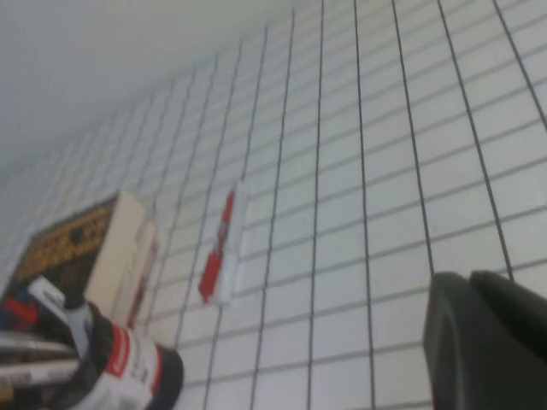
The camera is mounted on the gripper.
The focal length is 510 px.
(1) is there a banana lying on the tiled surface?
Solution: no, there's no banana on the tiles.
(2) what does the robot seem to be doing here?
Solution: maybe picking up or putting away a marker
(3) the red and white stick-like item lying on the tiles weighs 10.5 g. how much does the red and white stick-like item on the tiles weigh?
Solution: it weighs 10.5 g.
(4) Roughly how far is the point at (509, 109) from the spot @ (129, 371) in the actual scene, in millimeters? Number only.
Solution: 356
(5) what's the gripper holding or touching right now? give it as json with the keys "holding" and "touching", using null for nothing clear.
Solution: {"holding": null, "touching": null}
